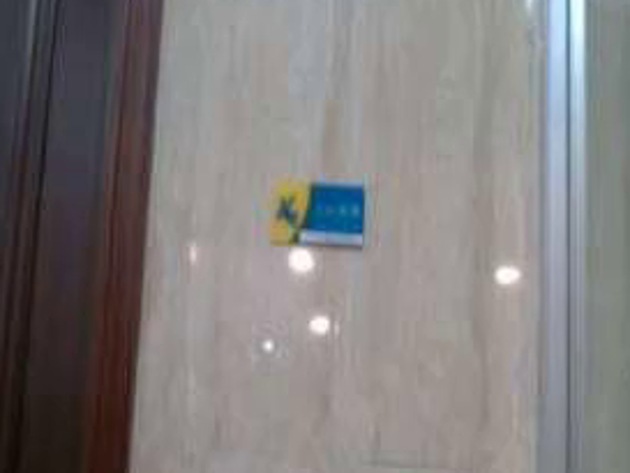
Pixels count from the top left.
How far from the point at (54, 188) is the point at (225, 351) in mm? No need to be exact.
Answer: 328
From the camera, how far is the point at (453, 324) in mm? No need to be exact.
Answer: 912
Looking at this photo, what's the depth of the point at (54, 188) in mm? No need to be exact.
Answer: 1072
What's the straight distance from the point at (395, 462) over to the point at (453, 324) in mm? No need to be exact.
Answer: 146
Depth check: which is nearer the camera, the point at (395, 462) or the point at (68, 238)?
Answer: point at (395, 462)
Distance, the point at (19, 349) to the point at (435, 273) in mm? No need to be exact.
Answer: 557
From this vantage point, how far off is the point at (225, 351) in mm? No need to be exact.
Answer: 919
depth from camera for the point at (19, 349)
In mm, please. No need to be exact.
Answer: 1026
